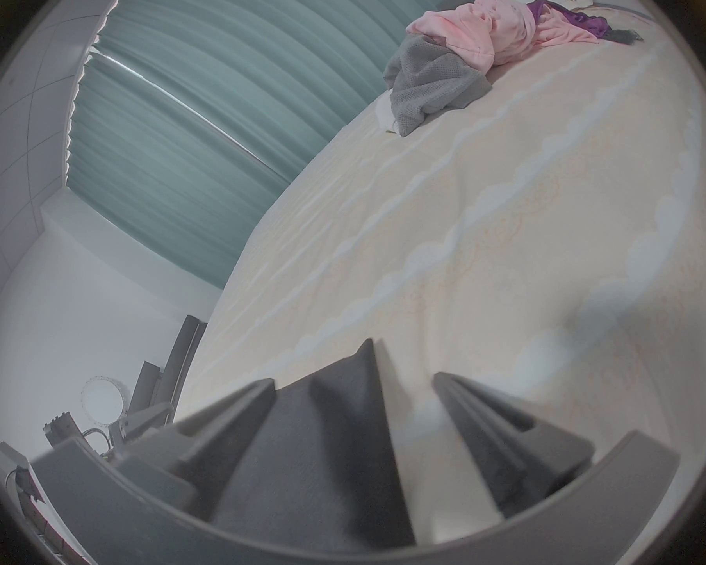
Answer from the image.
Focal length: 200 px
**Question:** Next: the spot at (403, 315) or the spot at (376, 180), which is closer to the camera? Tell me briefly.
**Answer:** Should be the spot at (403, 315).

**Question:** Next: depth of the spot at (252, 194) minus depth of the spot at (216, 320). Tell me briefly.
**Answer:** 86.7 cm.

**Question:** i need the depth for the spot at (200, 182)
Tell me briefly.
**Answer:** Depth: 131.4 cm.

